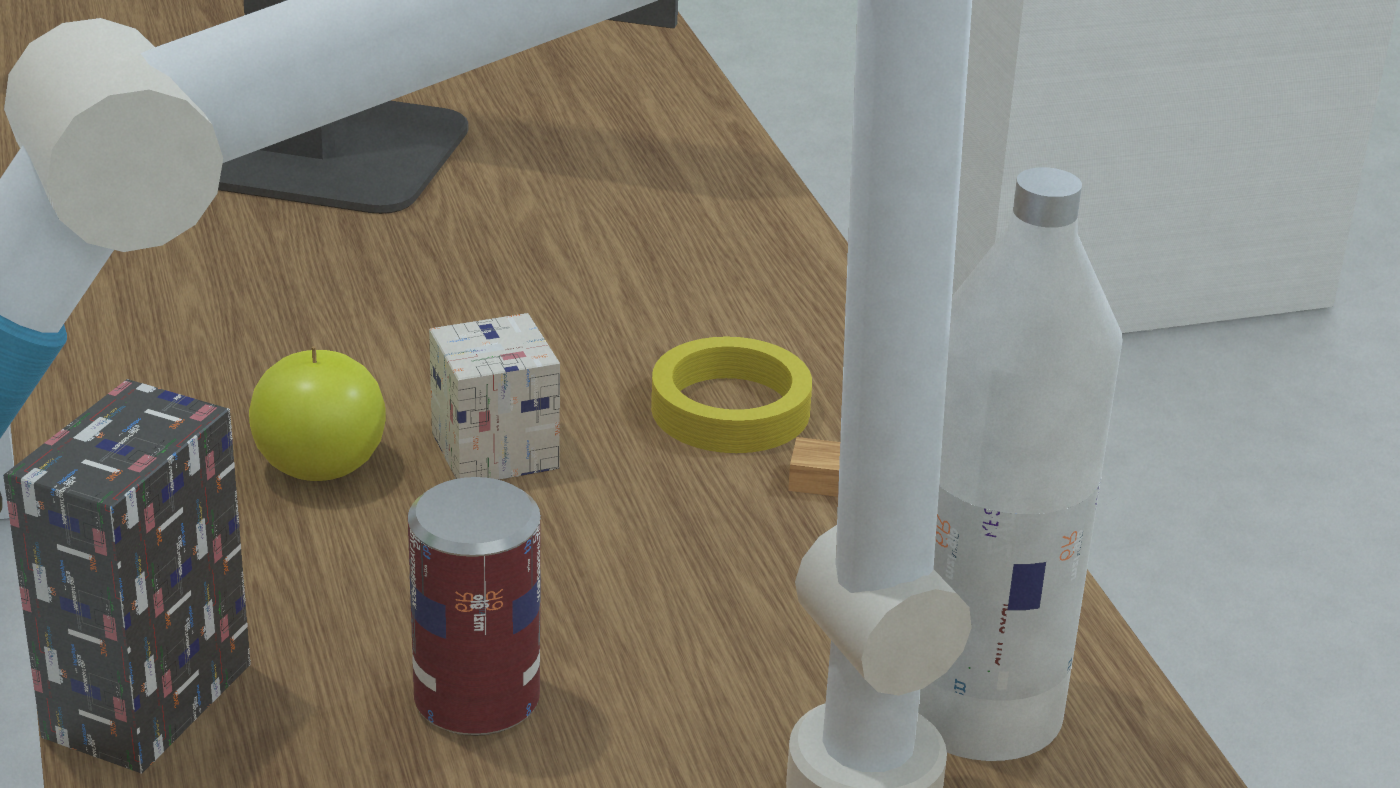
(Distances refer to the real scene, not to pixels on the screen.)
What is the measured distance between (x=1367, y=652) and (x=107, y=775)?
1.726 meters

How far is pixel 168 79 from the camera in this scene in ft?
2.594

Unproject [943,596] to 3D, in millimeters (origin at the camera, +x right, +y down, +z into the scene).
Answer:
(113, 94, 1077)

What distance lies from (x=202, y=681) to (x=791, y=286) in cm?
57.3

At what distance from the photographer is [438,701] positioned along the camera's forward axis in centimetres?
118.9

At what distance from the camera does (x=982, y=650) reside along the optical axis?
1.162 m

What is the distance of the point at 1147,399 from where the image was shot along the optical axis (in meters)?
2.979

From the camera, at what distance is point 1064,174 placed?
107.9cm

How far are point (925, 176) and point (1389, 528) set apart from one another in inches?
76.72

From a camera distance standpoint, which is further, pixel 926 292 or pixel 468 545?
pixel 468 545

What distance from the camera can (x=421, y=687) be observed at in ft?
3.921

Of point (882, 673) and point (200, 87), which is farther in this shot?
point (882, 673)

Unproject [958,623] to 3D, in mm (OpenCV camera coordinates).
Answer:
(121, 108, 1091)

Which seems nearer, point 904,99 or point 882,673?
point 904,99

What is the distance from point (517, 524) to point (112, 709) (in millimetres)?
220

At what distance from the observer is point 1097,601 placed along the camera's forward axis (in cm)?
131.9

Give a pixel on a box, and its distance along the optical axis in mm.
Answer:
(495, 398), 1368 mm

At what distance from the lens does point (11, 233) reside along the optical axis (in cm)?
79.4
